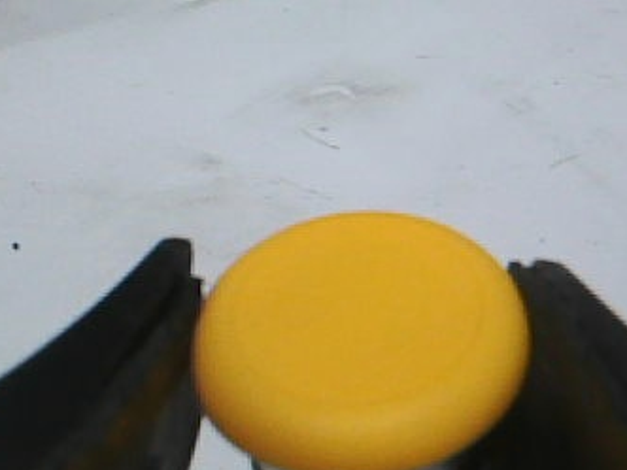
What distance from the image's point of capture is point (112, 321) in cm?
9.8

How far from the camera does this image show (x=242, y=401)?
97 millimetres

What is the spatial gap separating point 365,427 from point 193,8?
0.213 metres

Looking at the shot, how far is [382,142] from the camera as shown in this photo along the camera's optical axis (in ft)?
0.788

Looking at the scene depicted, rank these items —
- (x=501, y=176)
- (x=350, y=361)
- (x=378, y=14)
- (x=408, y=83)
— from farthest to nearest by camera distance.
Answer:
(x=378, y=14)
(x=408, y=83)
(x=501, y=176)
(x=350, y=361)

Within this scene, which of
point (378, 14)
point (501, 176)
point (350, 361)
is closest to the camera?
point (350, 361)

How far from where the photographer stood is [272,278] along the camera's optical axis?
10.7 cm

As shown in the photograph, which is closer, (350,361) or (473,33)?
(350,361)

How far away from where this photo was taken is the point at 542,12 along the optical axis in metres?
0.282

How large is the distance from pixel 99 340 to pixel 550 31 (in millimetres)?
216

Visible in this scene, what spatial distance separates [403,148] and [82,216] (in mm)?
81

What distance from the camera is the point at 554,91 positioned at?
0.255 meters

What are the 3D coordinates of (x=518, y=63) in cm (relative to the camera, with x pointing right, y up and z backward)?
(6.0, 5.0, -26.4)

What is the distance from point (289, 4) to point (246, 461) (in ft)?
0.502

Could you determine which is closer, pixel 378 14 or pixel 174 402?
pixel 174 402

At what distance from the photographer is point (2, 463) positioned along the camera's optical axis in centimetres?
7.5

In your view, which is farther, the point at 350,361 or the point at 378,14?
the point at 378,14

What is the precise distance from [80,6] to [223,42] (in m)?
0.048

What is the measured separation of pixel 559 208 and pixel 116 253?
105 millimetres

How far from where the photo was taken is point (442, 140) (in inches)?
9.49

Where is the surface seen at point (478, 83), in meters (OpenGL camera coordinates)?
(0.047, 0.042, -0.257)

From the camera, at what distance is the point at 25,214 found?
0.223 meters

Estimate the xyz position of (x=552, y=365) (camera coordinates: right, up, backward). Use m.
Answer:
(0.026, -0.014, -0.101)
